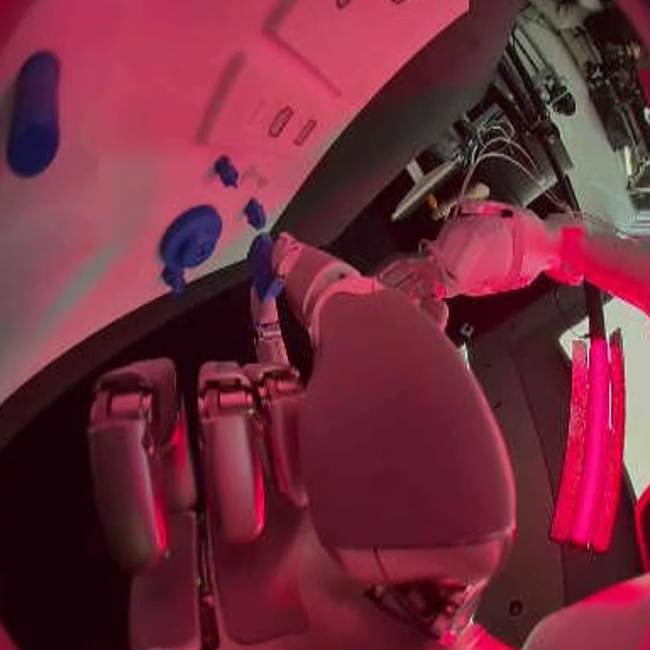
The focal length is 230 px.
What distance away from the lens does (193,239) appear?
0.173 meters

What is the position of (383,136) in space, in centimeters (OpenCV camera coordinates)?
(9.0, -23.6, 30.6)

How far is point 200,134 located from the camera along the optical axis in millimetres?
112

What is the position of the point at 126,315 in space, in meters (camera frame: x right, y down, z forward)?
(-0.217, -0.011, 0.194)

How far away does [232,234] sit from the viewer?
0.825ft

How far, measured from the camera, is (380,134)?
0.294 meters

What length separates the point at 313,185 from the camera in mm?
304

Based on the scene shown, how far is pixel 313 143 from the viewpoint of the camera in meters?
0.203

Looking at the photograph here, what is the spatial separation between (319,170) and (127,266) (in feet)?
0.773

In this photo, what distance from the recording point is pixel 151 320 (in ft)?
0.841

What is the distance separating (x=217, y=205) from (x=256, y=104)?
0.091 meters

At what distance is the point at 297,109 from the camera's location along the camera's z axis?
0.484ft

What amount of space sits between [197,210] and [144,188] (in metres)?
0.056

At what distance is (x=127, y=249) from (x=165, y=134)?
83 mm

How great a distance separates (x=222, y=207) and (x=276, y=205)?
0.312ft

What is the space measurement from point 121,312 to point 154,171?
141 millimetres

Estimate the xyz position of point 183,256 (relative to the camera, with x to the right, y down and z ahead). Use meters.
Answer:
(-0.123, -0.049, 0.175)

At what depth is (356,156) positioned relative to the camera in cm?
31.4
